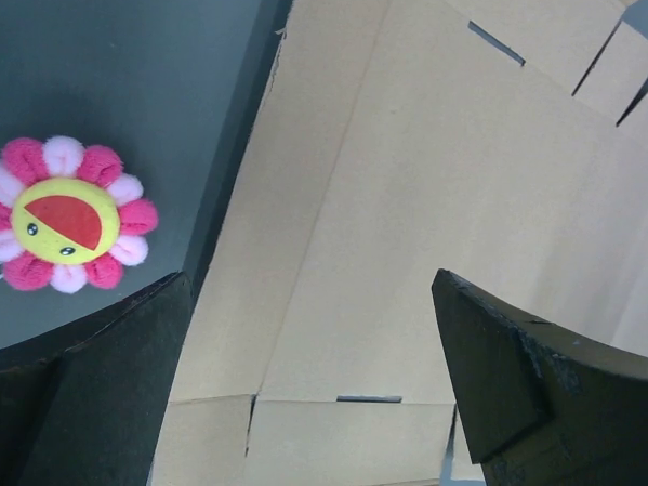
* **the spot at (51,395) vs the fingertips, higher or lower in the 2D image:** lower
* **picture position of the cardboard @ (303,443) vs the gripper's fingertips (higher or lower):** lower
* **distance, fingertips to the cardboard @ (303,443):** 18 cm
